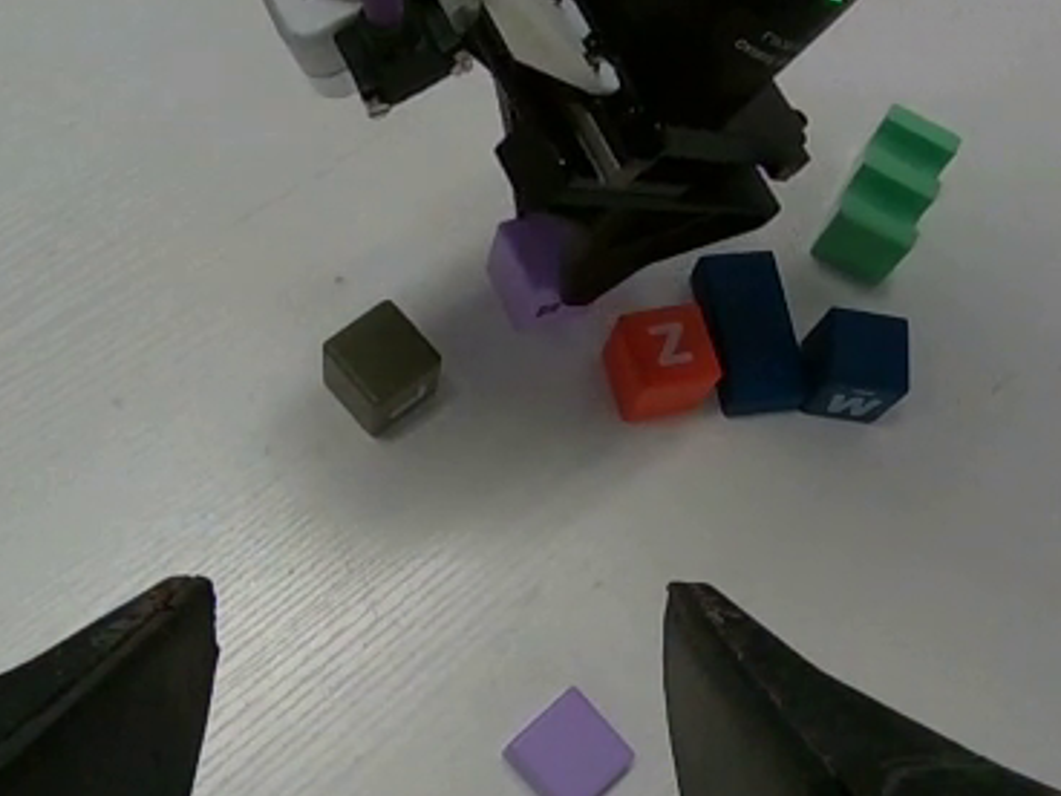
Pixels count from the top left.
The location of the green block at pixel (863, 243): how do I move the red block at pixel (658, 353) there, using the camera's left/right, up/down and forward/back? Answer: Right: 8.3 cm, up: 4.5 cm, forward: 3.7 cm.
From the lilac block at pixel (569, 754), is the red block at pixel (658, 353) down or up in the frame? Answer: Up.
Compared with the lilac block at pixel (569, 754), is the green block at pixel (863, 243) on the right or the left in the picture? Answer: Right.
